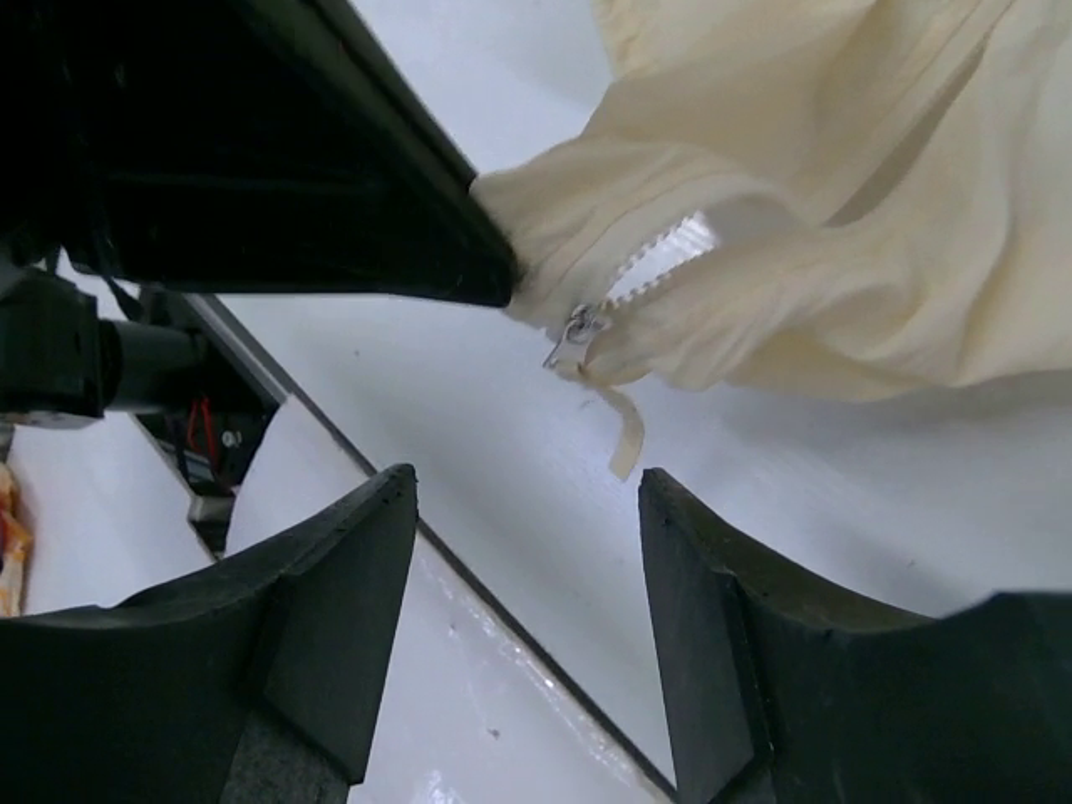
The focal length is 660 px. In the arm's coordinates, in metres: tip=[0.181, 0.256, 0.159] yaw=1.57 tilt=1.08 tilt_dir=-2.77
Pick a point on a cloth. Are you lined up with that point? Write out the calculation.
Cloth: at (865, 149)
Where the gripper would land if it went straight down: (735, 471)
Gap right in the picture ≈ 0.057 m
Gap up in the picture ≈ 0.111 m
Picture right, in the arm's axes = (cos(yaw), sin(yaw)) = (cos(1.57), sin(1.57)) = (0.001, 1.000)
Picture up, in the arm's axes = (-sin(yaw), cos(yaw)) = (-1.000, 0.001)
Move = gap right × picture right + gap up × picture up = 0.057 × (0.001, 1.000) + 0.111 × (-1.000, 0.001) = (-0.111, 0.057) m
Goal = tip + move = (0.181, 0.256) + (-0.111, 0.057) = (0.070, 0.313) m
Length of the move = √((-0.111)² + 0.057²) = 0.125 m
Lined up (within 0.02 m)? 0.125 ≥ 0.02, so no
